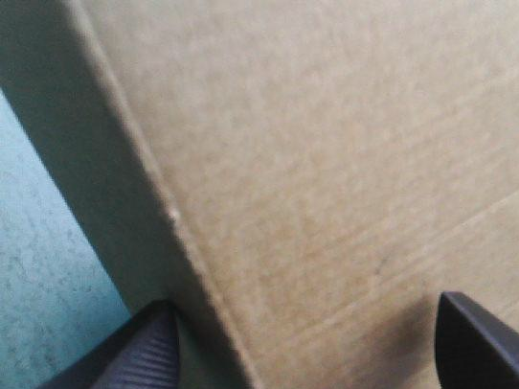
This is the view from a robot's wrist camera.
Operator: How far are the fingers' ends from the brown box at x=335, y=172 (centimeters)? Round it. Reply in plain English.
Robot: Straight-line range from the fingertips to the brown box at x=335, y=172: 4 cm.
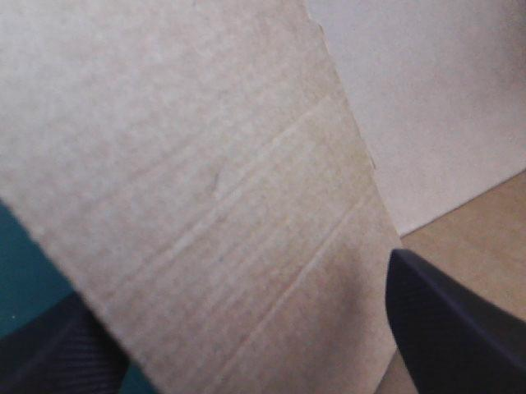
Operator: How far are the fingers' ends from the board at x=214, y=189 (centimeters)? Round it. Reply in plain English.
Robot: Straight-line range from the fingertips to the board at x=214, y=189: 4 cm.
